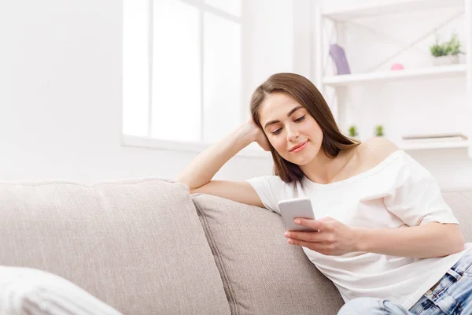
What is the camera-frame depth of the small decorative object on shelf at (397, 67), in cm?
348.0
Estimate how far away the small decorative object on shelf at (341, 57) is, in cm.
359.6
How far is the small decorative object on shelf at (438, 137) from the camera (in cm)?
334.4
